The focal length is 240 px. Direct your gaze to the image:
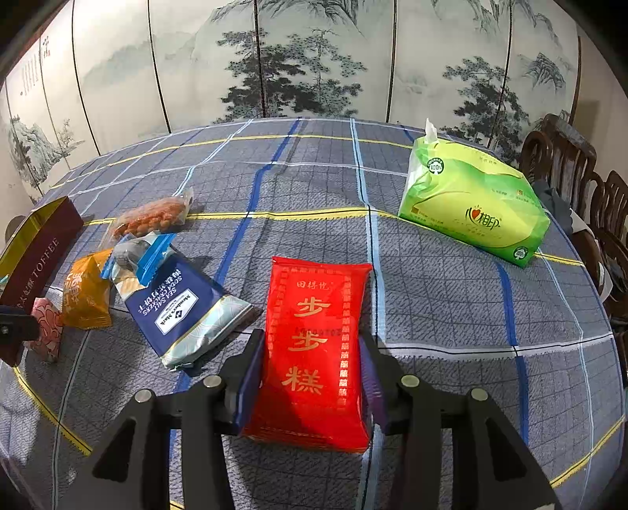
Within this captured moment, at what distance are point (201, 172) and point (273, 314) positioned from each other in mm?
237

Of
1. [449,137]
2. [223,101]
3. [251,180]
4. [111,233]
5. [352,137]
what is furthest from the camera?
[223,101]

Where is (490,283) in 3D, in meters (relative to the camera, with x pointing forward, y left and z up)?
(0.139, -0.131, -0.009)

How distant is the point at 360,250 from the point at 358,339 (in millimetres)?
78

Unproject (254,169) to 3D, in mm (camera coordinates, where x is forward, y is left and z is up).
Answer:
(256, 64, 117)

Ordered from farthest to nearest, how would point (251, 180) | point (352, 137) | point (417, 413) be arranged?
point (352, 137) > point (251, 180) > point (417, 413)

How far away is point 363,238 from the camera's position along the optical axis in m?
0.174

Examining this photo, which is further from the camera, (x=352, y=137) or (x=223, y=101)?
(x=223, y=101)

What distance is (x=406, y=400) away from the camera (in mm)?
67

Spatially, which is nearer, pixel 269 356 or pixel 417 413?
pixel 417 413

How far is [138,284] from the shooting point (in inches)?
5.27

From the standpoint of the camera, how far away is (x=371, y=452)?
87 mm

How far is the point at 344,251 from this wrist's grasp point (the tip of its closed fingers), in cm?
6.9

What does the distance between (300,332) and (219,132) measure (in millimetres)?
432

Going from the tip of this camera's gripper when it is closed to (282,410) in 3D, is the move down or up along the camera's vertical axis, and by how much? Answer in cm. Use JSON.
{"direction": "down", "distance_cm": 2.4}

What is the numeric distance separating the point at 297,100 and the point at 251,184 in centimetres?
75.5

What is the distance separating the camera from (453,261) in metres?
0.153

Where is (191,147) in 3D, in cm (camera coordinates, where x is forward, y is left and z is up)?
(34.2, 20.4, 21.4)

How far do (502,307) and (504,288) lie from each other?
0.051ft

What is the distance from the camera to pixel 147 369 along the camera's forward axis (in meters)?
0.112

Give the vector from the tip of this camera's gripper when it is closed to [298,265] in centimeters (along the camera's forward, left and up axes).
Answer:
(1.3, 0.8, 4.0)

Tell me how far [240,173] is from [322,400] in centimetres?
24.4

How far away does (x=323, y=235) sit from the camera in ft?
0.594

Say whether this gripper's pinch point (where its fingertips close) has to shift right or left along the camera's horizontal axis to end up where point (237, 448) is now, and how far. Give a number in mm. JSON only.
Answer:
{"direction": "left", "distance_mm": 35}

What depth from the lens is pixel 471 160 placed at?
14.9cm

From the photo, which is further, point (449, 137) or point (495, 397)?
point (449, 137)

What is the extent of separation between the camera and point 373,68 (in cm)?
63.3
